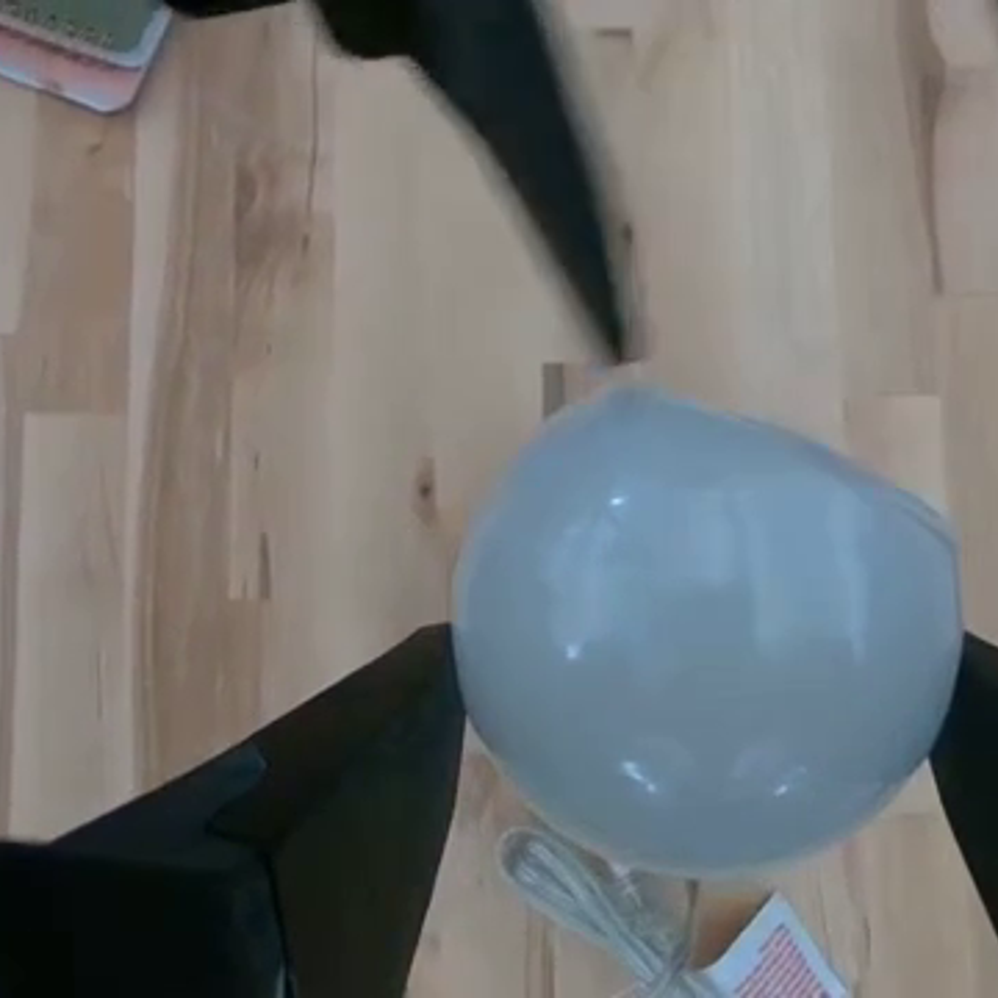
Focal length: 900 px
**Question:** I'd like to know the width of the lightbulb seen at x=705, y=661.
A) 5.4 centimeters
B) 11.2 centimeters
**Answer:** A) 5.4 centimeters

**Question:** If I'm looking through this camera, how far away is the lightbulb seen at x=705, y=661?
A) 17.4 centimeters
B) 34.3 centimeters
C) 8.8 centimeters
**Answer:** C) 8.8 centimeters

